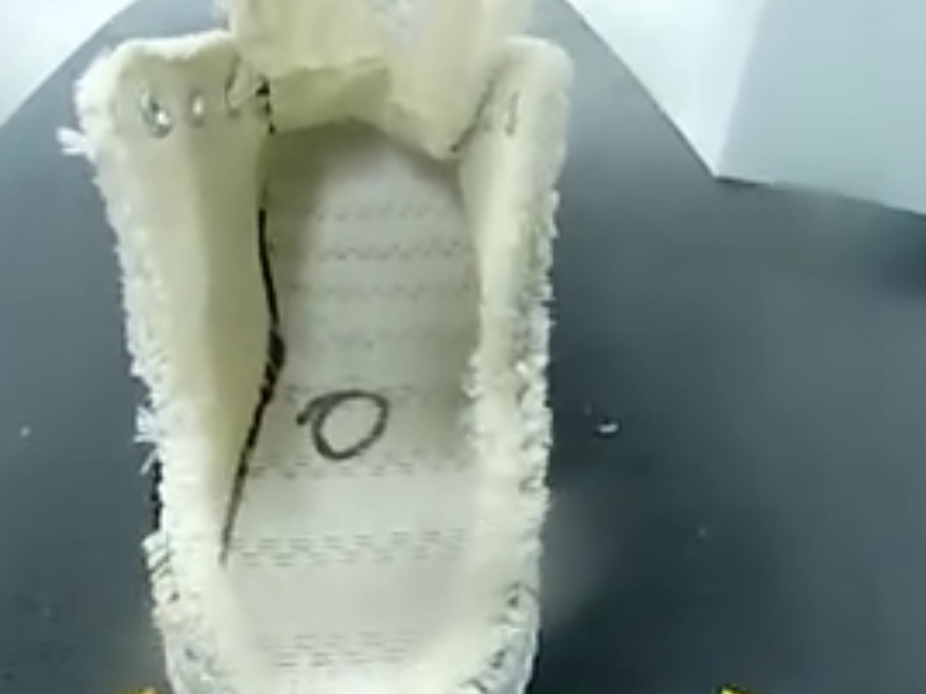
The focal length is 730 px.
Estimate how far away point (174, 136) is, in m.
0.141
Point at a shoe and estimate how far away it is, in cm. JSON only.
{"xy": [378, 616], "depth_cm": 14.9}
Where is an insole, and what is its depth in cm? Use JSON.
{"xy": [354, 516], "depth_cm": 16.4}
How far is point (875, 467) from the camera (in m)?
0.205
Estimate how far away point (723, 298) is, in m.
0.253
